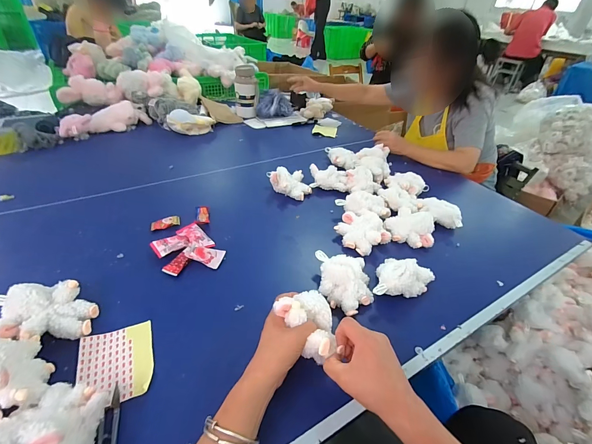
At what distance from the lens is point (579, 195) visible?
1.386m

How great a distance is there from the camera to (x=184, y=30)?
1.309 metres

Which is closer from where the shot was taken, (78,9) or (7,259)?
(7,259)

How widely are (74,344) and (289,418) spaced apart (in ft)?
1.157

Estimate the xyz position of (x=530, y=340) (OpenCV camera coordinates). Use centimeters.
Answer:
(60.7, 30.8, 76.3)

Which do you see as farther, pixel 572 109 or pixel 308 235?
pixel 572 109

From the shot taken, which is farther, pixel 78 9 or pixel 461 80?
pixel 78 9

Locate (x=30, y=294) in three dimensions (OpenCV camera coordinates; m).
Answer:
(-0.420, 0.115, 0.468)

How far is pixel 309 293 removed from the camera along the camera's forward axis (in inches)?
18.26

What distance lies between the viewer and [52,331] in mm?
462

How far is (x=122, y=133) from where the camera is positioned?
110.7cm

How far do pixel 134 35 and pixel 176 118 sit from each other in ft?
2.103

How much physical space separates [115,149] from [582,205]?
205.5cm

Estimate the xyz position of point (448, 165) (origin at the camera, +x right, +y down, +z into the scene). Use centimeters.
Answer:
(53.2, -19.8, 102.8)

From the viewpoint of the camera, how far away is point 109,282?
57.2cm

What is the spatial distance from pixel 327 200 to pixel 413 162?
425 millimetres

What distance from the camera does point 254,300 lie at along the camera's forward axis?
0.549 metres

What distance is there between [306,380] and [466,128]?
0.975m

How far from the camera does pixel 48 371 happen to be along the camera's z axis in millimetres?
425

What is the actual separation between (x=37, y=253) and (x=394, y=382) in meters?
0.706

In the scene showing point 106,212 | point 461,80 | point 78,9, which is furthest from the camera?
point 78,9

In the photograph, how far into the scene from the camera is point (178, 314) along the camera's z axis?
1.705 feet

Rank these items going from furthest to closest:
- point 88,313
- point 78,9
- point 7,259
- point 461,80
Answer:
point 78,9 → point 461,80 → point 7,259 → point 88,313
